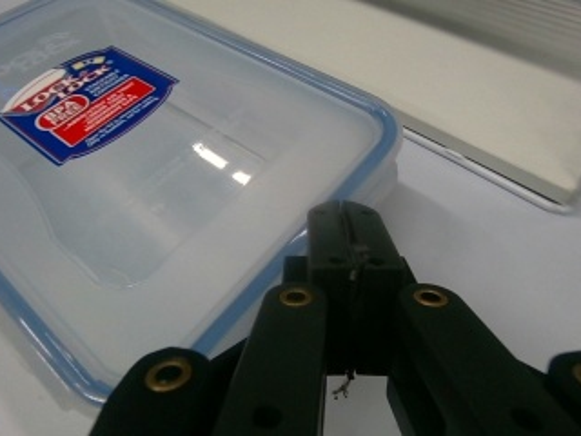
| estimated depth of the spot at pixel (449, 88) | 216 mm |
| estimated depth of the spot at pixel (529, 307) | 157 mm |
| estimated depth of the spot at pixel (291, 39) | 254 mm |
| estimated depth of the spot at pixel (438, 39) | 242 mm |
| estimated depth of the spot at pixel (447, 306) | 69 mm |
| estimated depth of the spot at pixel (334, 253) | 84 mm |
